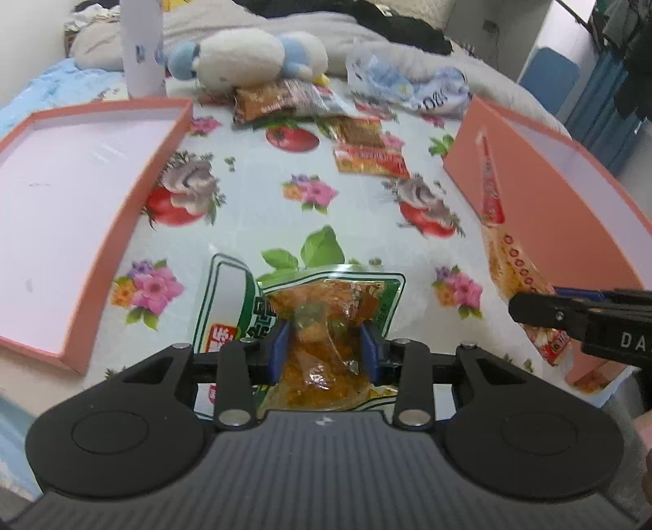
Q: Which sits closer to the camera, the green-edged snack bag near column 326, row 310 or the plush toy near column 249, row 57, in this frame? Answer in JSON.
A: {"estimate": "green-edged snack bag"}
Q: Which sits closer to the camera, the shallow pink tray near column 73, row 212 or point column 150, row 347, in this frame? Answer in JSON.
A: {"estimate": "point column 150, row 347"}
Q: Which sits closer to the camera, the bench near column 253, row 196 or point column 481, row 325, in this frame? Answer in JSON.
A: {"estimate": "point column 481, row 325"}
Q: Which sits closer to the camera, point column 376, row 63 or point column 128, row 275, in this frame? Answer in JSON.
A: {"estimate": "point column 128, row 275"}
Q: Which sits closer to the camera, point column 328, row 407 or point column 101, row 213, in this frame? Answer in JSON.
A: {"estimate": "point column 328, row 407"}
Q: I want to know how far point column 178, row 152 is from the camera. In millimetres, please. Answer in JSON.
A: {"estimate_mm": 312}
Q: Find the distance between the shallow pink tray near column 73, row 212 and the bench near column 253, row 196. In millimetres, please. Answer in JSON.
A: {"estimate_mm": 190}
